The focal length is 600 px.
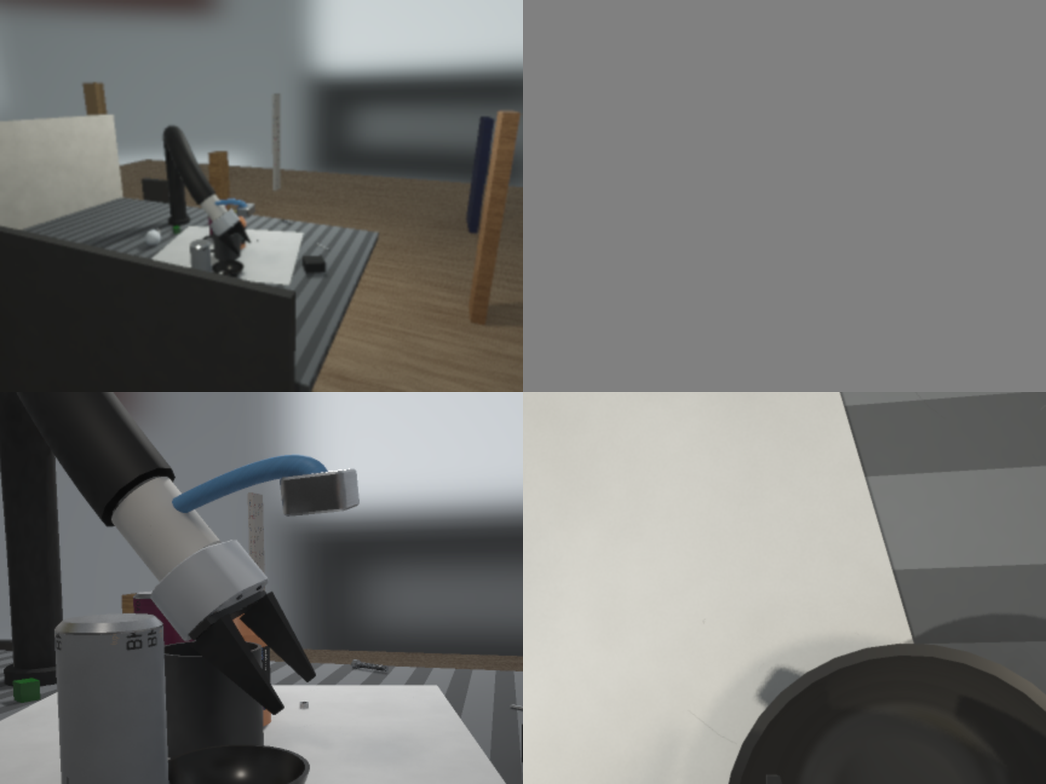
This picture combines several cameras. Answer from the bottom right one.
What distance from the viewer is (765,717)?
0.509 feet

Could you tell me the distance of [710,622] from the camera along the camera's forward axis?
0.613 feet

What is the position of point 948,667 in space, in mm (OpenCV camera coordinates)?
(42, 21, 159)

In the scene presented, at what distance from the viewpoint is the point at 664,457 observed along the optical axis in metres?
0.190

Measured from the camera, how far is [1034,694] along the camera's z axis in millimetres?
151

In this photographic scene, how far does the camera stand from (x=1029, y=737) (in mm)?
163

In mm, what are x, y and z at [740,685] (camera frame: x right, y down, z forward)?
(-14, 30, 185)

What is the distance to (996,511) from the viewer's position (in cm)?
18.4

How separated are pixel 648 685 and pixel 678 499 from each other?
2.34 inches

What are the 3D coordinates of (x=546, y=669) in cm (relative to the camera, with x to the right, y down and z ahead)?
(-7.7, 2.7, 18.9)

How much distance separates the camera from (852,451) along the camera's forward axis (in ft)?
0.612

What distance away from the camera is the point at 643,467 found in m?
0.190

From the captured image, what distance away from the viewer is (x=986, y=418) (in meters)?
0.186
